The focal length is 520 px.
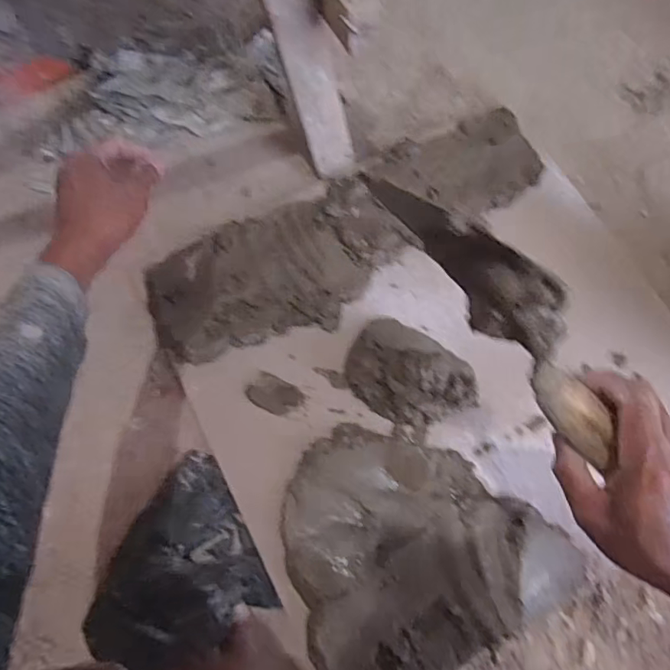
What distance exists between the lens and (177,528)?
1.968 ft

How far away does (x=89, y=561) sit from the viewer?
0.618m

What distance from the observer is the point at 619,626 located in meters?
0.584

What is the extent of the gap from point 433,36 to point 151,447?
0.766m

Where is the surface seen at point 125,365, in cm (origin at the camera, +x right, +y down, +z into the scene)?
(-26.0, 3.8, 65.7)

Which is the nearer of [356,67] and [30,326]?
[30,326]

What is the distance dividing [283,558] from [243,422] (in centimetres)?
15.9

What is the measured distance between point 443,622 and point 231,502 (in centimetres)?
26.6

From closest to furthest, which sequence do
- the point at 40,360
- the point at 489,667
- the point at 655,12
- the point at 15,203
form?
the point at 40,360, the point at 489,667, the point at 15,203, the point at 655,12

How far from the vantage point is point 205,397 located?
0.645 metres

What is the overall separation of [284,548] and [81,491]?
0.815 ft

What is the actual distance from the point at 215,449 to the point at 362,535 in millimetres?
198

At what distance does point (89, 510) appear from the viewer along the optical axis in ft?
2.056

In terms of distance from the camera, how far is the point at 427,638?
566mm

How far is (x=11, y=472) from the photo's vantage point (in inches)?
12.63

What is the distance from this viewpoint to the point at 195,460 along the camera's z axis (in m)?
0.632

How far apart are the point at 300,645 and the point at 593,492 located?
1.250ft

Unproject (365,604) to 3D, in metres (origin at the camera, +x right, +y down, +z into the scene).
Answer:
(0.033, 0.289, 0.570)

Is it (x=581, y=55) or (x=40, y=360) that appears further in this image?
(x=581, y=55)

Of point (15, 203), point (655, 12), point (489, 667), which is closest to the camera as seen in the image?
point (489, 667)

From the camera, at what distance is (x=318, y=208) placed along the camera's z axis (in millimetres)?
700

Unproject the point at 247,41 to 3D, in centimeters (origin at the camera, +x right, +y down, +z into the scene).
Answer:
(-13.4, -45.2, 78.7)

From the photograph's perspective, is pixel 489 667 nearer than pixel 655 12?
Yes
